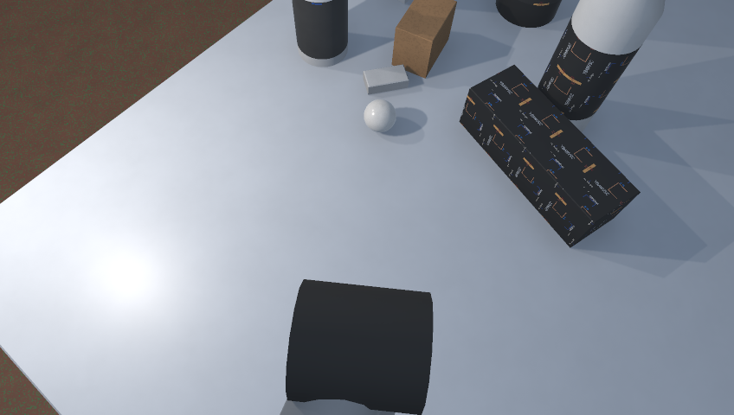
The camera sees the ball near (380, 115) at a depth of 0.626 m.
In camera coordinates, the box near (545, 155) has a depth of 0.572 m.
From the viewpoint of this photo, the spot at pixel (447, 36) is 0.713 m away.
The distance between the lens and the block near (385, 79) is 0.676 m.
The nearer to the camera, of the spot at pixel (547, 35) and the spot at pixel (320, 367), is the spot at pixel (320, 367).
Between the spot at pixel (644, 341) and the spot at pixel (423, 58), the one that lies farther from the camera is the spot at pixel (423, 58).
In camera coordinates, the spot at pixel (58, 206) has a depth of 0.600 m.
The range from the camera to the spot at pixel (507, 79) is 0.617 m.
